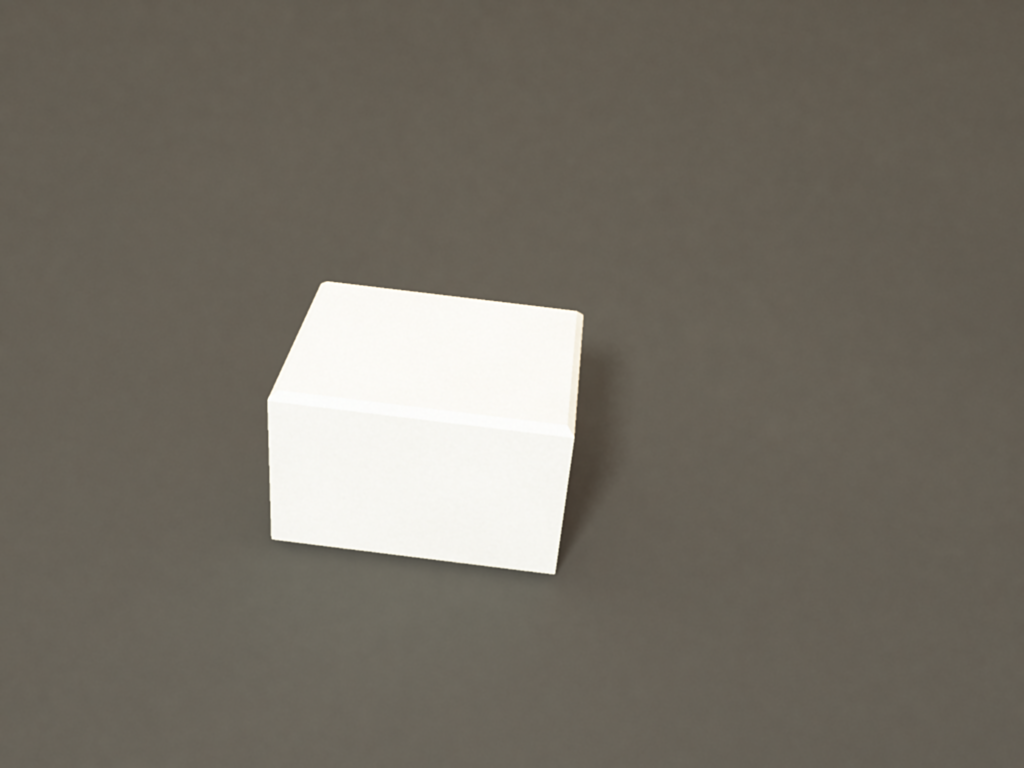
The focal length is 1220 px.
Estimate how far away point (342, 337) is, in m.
0.20
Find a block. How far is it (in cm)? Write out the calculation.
Location: (426, 427)
Edges: (268, 407), (572, 443)
Apparent size = √((572 - 268)² + (443 - 407)²) = 306 px
True size ≈ 4.6 cm
Depth = focal length · true size / apparent size = 1220 · 4.6 / 306 = 18.3 cm
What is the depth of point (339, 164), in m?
0.32
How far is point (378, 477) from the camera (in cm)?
18.7
